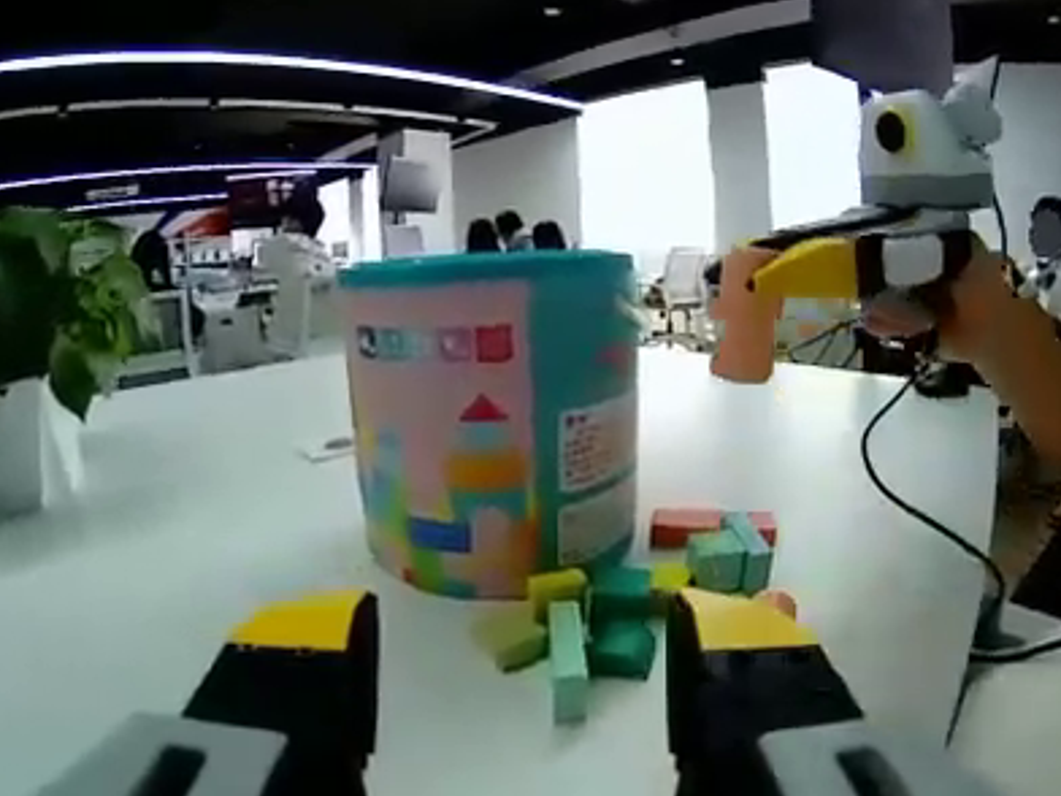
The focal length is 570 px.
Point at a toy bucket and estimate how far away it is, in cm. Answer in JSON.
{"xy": [491, 361], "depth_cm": 29.8}
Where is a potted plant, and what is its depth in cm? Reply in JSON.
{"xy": [28, 315], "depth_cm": 35.8}
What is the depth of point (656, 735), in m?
0.205
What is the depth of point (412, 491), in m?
0.324
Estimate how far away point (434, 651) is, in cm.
27.7
